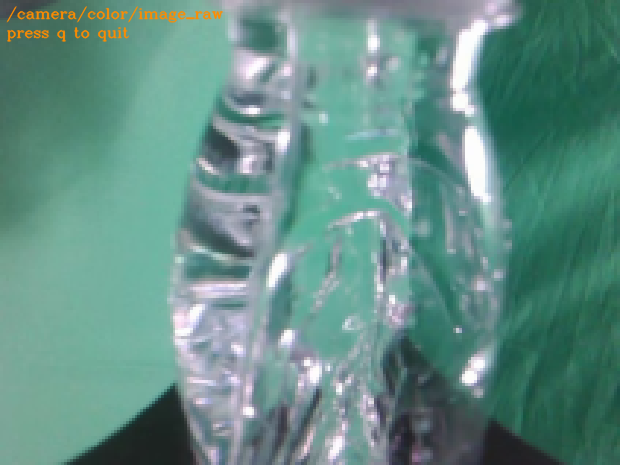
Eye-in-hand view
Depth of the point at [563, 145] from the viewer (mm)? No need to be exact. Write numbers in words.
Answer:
four hundred four millimetres
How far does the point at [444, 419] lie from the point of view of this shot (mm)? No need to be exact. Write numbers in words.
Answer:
seventy-six millimetres
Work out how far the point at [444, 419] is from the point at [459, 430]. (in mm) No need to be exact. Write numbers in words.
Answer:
three millimetres
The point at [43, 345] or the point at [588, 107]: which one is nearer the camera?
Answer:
the point at [43, 345]
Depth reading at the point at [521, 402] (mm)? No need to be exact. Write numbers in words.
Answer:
three hundred sixty millimetres
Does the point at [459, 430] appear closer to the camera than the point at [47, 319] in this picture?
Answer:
yep
